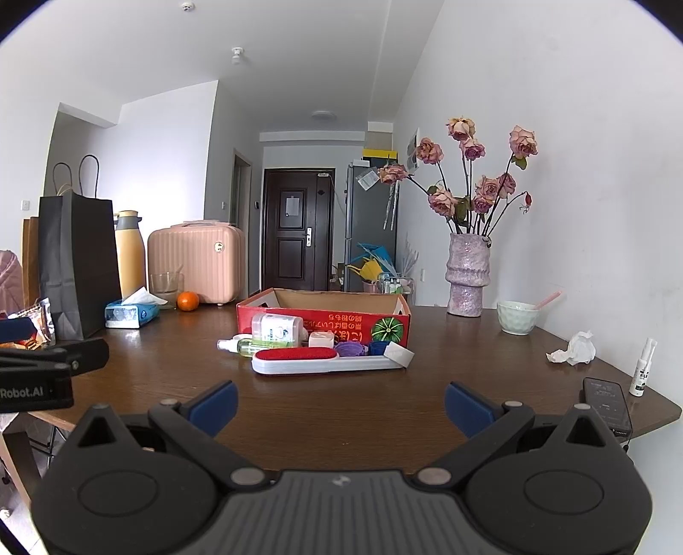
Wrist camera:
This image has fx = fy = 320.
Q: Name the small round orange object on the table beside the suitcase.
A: An orange fruit
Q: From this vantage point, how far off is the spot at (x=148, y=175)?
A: 272 cm.
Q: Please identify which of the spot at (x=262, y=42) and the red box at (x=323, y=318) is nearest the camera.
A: The red box at (x=323, y=318).
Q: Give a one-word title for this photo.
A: Tabletop
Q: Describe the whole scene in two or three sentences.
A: A dark wooden table in a white-walled room holds a red cardboard box, a pink suitcase, a black paper bag, a vase of pink flowers and various small items. Black gripper jaws with blue pads reach in from the bottom of the view. A dark door and a grey refrigerator stand in the background.
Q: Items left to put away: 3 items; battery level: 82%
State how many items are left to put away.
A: There are 3 items left to put away.
